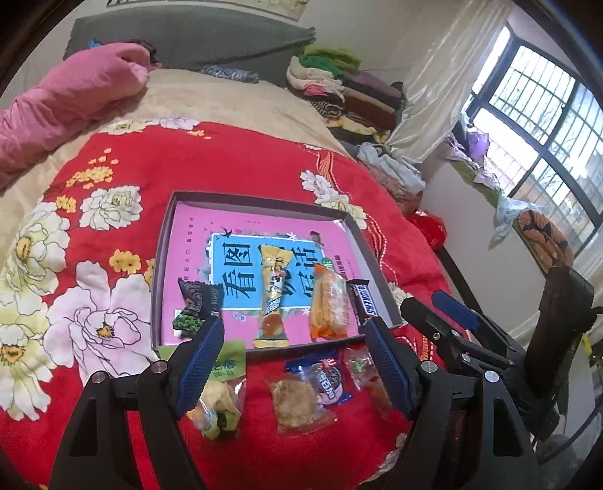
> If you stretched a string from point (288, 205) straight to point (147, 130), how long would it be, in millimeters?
I get 402 millimeters.
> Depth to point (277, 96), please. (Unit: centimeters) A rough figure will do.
Point (277, 96) sits about 113 centimeters away.
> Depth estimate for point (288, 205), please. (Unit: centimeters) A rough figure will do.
Depth: 37 centimeters.
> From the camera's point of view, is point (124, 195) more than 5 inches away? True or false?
True
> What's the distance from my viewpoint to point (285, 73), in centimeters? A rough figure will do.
Looks like 150 centimeters.
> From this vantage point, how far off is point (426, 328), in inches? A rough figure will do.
5 inches.
